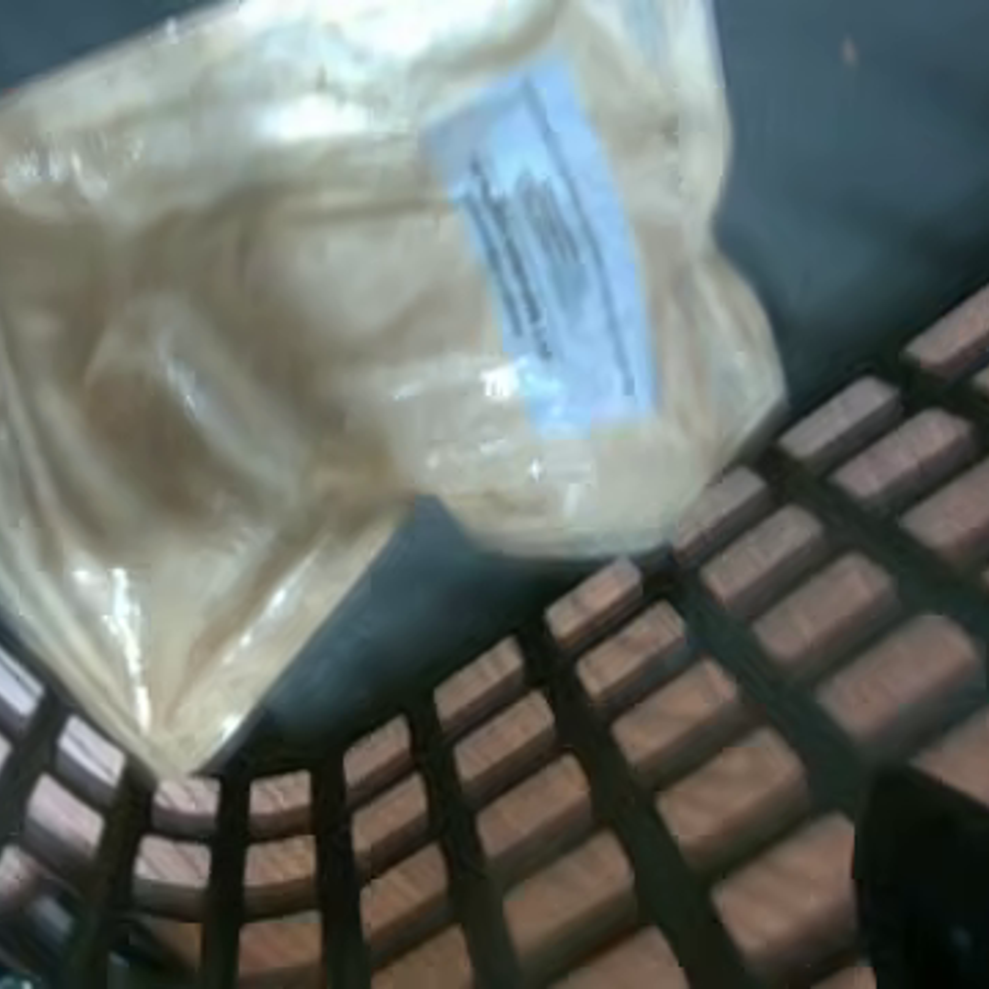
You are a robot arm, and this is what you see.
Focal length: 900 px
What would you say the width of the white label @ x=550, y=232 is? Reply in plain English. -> My estimate is 31 mm.
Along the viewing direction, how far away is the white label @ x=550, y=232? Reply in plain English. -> Approximately 182 mm.
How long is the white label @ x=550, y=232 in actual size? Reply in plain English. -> Looks like 75 mm.
